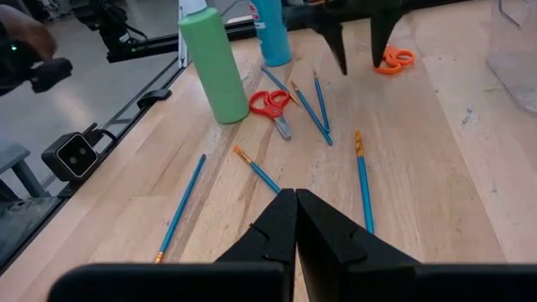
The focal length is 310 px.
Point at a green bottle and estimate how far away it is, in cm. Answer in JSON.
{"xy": [200, 25], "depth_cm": 33.1}
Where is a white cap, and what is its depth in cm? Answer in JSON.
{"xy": [192, 0], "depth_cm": 32.8}
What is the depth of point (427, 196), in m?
0.245
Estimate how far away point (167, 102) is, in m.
0.513
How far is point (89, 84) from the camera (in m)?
3.310
